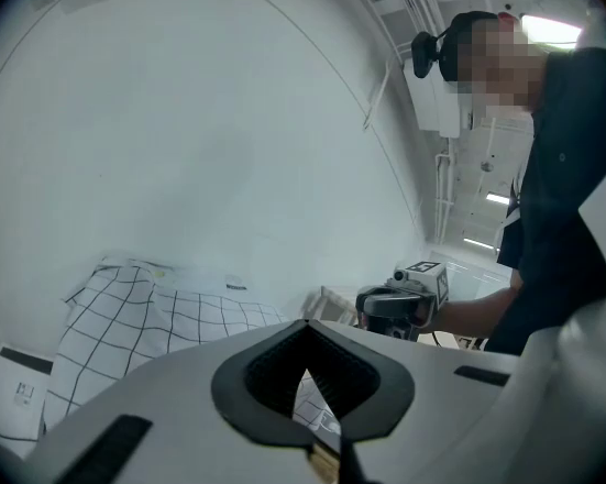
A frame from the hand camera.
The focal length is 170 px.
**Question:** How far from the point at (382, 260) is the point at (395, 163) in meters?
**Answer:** 1.32

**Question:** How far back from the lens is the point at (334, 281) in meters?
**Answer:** 1.49

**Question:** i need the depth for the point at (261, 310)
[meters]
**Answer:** 0.56

